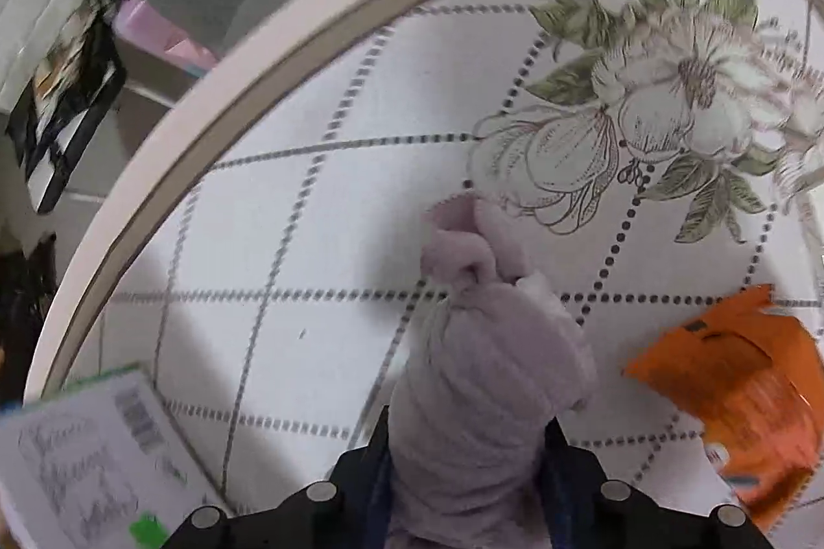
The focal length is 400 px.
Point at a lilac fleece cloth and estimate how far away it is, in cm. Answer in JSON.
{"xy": [499, 360], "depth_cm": 8.8}
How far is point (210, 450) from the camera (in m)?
0.146
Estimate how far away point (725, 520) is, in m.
0.060
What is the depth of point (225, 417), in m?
0.142
